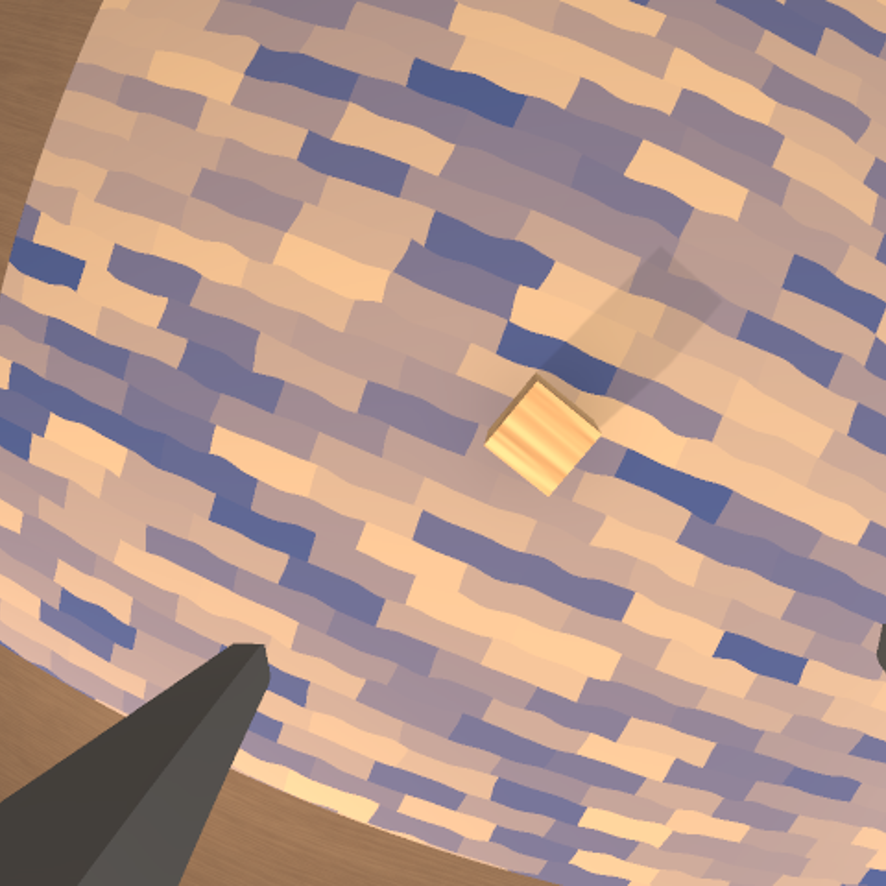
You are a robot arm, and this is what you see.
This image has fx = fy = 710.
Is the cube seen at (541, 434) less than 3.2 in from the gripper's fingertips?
nope
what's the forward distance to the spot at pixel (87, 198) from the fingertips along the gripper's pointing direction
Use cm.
24.0 cm
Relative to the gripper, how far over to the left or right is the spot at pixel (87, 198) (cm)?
left 24.3 cm
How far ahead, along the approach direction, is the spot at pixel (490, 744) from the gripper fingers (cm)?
22.5 cm
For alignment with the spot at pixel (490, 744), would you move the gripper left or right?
left
